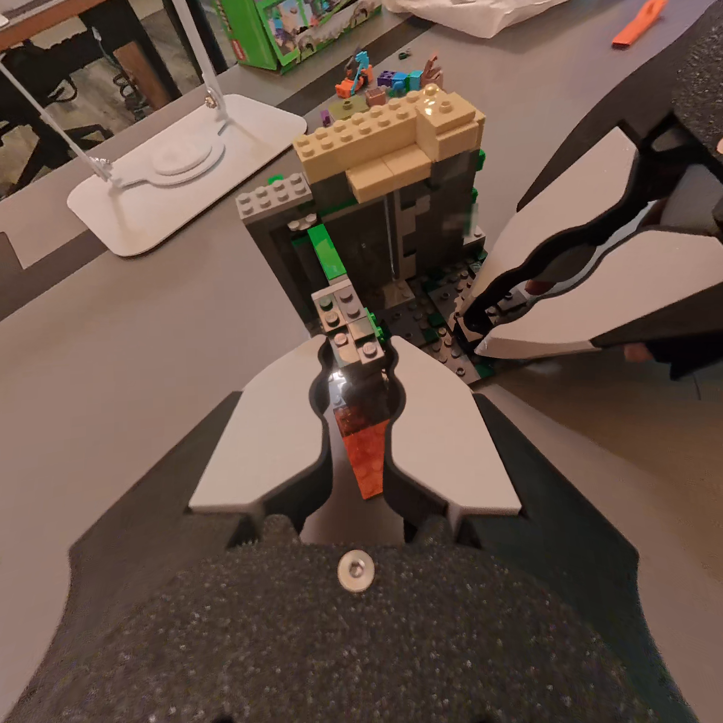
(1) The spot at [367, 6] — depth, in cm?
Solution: It's about 39.6 centimeters away.
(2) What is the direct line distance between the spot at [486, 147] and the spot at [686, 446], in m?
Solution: Looks like 0.251 meters.
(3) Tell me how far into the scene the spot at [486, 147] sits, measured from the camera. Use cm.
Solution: About 25.5 centimeters from the camera.
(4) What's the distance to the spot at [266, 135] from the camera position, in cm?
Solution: Its depth is about 31.0 centimeters.
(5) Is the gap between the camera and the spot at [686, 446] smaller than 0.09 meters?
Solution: no
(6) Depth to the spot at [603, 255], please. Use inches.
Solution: The depth is 4.4 inches.
